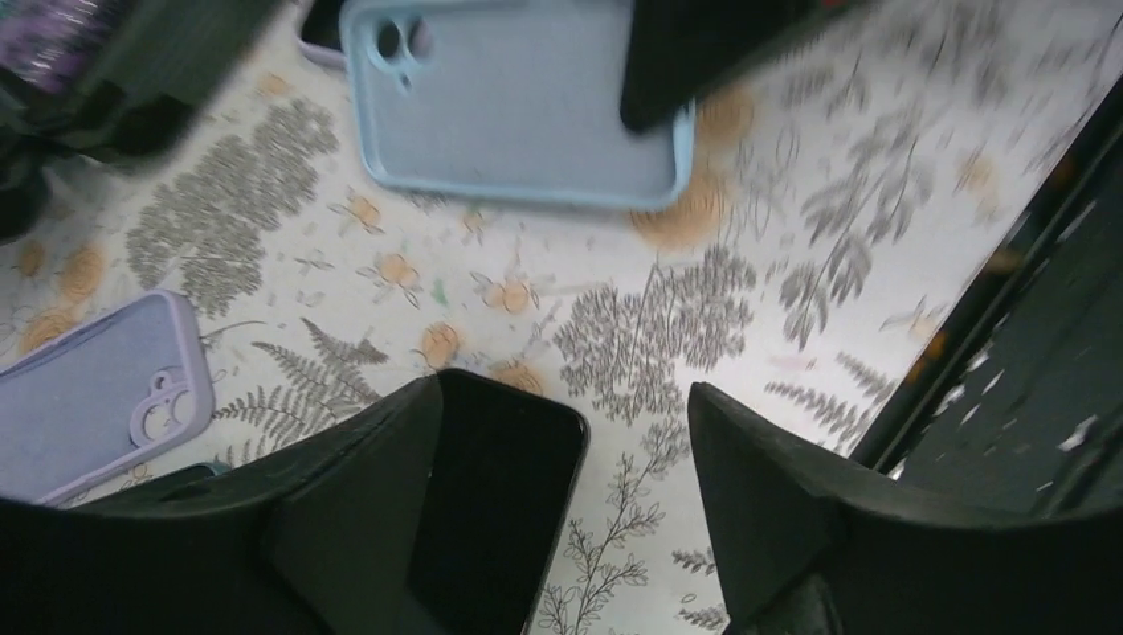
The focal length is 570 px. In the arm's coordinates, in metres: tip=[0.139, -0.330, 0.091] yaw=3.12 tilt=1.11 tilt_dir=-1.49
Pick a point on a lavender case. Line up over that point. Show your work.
Lavender case: at (106, 396)
Spot straight below the gripper: (598, 416)
Error right in the image ~ -0.240 m
Error up in the image ~ 0.012 m
Image right, in the arm's axes = (cos(yaw), sin(yaw)) = (cos(3.12), sin(3.12)) = (-1.000, 0.022)
Image up, in the arm's axes = (-sin(yaw), cos(yaw)) = (-0.022, -1.000)
Move = error right * image right + error up * image up = -0.240 * (-1.000, 0.022) + 0.012 * (-0.022, -1.000) = (0.240, -0.017) m
Target = tip + move = (0.139, -0.330) + (0.240, -0.017) = (0.379, -0.347) m
Length of the move = sqrt(0.240**2 + (-0.017)**2) = 0.241 m
Lined up already (within 0.02 m)? 0.241 >= 0.02, so no
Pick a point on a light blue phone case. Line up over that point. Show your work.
Light blue phone case: at (489, 99)
Spot straight below the gripper: (598, 416)
Error right in the image ~ -0.038 m
Error up in the image ~ 0.122 m
Image right, in the arm's axes = (cos(yaw), sin(yaw)) = (cos(3.12), sin(3.12)) = (-1.000, 0.022)
Image up, in the arm's axes = (-sin(yaw), cos(yaw)) = (-0.022, -1.000)
Move = error right * image right + error up * image up = -0.038 * (-1.000, 0.022) + 0.122 * (-0.022, -1.000) = (0.035, -0.123) m
Target = tip + move = (0.139, -0.330) + (0.035, -0.123) = (0.174, -0.453) m
Length of the move = sqrt(0.035**2 + (-0.123)**2) = 0.128 m
Lined up already (within 0.02 m)? 0.128 >= 0.02, so no
